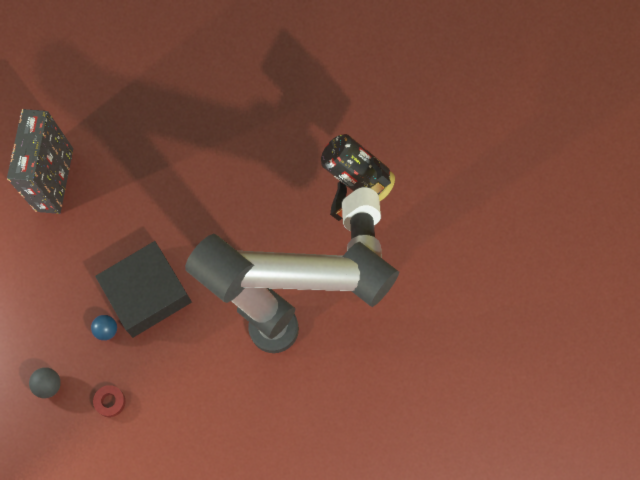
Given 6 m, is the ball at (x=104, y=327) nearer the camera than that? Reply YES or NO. YES.
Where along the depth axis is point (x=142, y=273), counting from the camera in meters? 2.50 m or so.
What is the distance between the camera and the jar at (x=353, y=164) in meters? The camera is 2.22 m from the jar at (x=353, y=164).
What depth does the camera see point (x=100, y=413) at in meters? That's 2.45 m.
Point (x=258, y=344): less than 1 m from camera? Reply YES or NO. NO.
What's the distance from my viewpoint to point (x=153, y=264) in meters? It's about 2.51 m away.
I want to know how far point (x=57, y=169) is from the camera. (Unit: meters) The depth is 2.59 m.
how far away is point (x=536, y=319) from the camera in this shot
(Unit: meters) About 2.48 m.
